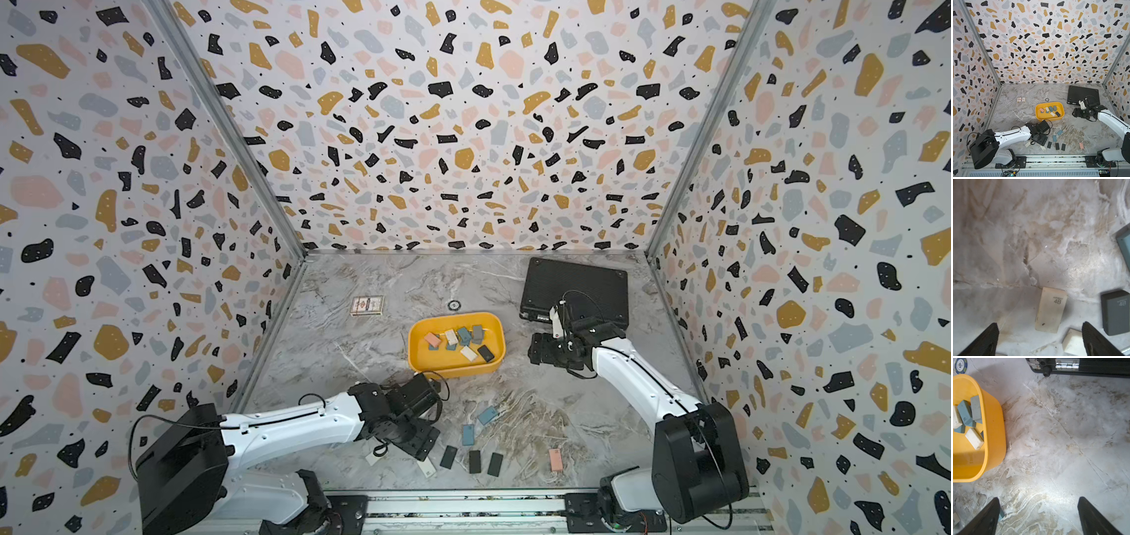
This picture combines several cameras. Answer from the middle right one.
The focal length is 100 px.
Please tell me the depth of the small white rectangular eraser at (1051, 309) as seen from the camera. Maybe 10.1 centimeters.
How far off is the dark grey eraser at (1115, 313) from whoever took this picture? Depth: 9.9 centimeters.
What's the z-distance of the spot at (1018, 222) from the camera? It's 8.6 centimeters away.
If you measured straight from the small white rectangular eraser at (1051, 309) to the spot at (1046, 198) with a ruler, what would you get? About 9.5 centimeters, straight-line.
Need to know how much deeper the spot at (1119, 290) is than the spot at (975, 188). 2.5 centimeters more distance.
Can you estimate how far the dark grey eraser at (1115, 313) is from the spot at (954, 336)? roughly 17.5 centimeters
Give the depth of the spot at (1046, 198) relative to the camera. The spot at (1046, 198) sits about 8.3 centimeters away.
